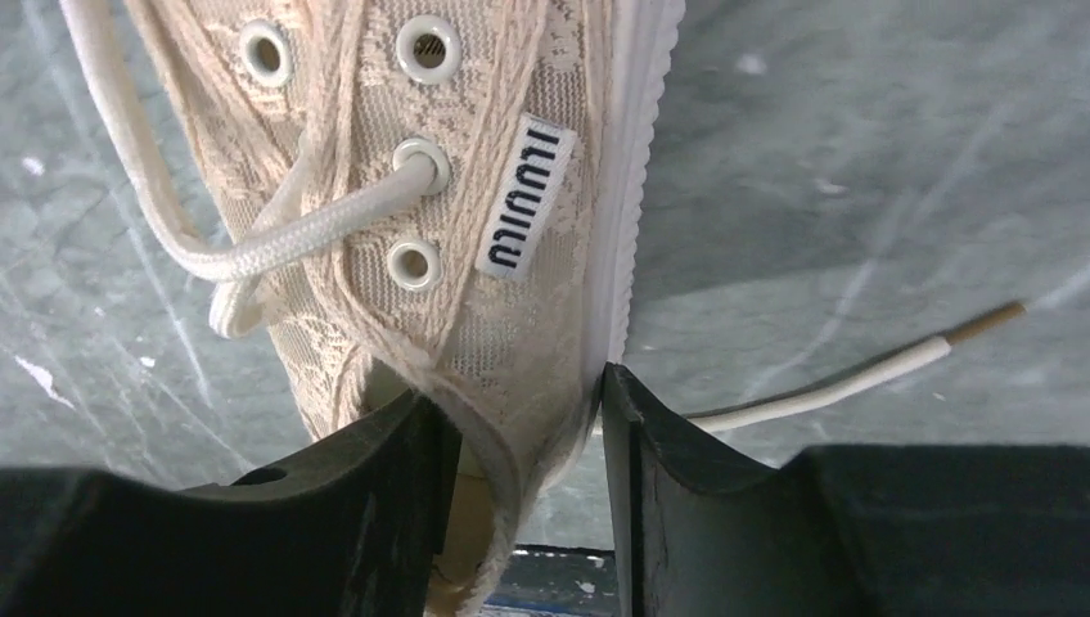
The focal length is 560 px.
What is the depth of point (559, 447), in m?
0.132
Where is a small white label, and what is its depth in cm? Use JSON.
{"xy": [539, 157], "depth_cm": 9.5}
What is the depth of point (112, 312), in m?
0.227
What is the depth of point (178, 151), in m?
0.165
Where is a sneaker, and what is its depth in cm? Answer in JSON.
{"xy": [418, 134], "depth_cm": 9.5}
